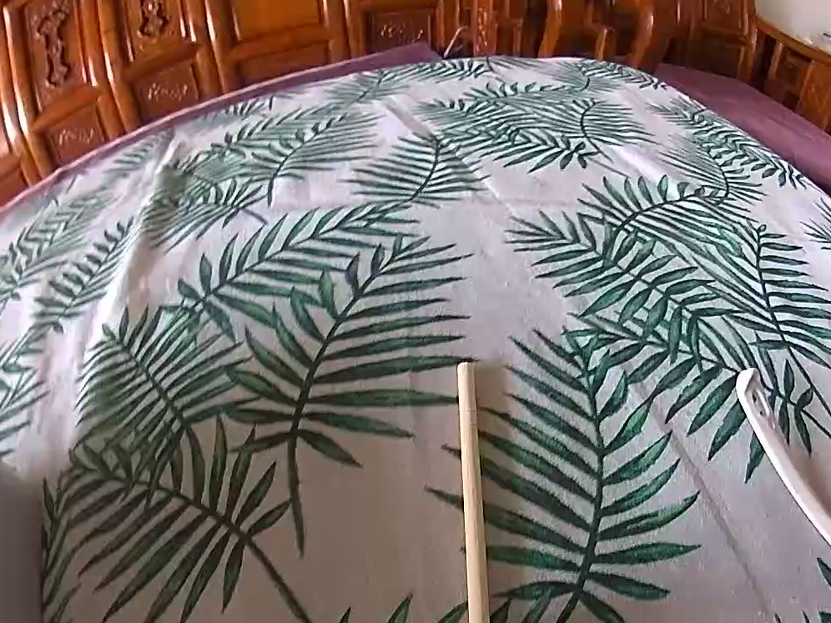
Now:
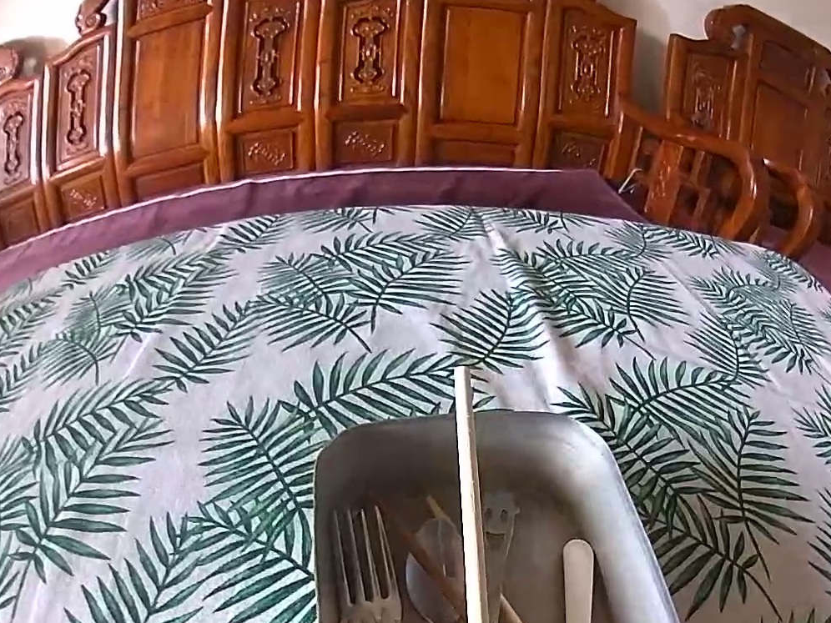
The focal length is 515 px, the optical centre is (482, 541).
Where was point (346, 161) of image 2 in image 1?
[153, 114]
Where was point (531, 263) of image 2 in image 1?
[183, 169]
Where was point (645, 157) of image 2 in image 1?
[466, 12]
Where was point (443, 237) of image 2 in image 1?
[117, 179]
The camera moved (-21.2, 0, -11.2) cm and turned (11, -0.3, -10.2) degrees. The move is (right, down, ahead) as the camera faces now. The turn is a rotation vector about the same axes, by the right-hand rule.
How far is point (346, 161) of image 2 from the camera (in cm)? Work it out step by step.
Same point in image 1: (153, 114)
Lens distortion: too large to triangulate
Depth ≈ 87.8 cm
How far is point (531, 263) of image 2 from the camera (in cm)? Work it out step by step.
Same point in image 1: (183, 169)
Lens distortion: too large to triangulate
Depth ≈ 41.3 cm
